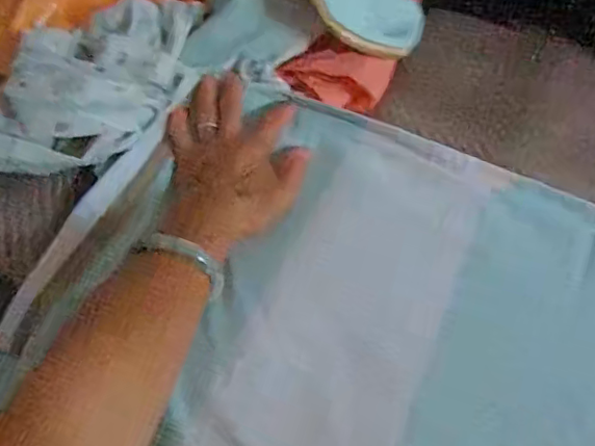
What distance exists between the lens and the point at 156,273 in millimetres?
397

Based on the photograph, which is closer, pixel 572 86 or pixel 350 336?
pixel 350 336

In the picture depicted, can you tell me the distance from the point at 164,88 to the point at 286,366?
0.261 meters

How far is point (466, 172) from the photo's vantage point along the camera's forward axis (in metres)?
0.532

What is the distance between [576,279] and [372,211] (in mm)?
159

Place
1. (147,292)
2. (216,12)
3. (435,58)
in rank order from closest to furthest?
(147,292) < (216,12) < (435,58)

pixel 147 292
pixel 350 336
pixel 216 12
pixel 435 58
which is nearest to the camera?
pixel 147 292

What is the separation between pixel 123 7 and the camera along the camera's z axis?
0.559 metres

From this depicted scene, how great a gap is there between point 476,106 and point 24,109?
1.373ft

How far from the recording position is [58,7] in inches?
23.06

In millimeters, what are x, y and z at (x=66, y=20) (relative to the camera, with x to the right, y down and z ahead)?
(-235, -206, 586)

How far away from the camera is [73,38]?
55.5cm

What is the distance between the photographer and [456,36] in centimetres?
65.8

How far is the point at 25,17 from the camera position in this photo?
56.7 cm

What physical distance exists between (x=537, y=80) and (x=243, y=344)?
0.401m

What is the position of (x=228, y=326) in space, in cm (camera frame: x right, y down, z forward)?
(-5.1, 7.5, 45.2)

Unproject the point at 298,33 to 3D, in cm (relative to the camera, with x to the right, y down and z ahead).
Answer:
(0.1, -17.9, 56.5)

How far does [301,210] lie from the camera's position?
508 millimetres

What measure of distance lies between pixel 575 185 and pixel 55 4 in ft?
1.716

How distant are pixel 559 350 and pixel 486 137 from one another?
0.680ft

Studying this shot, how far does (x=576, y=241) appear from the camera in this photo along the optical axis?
505 mm

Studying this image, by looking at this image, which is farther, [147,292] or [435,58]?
[435,58]
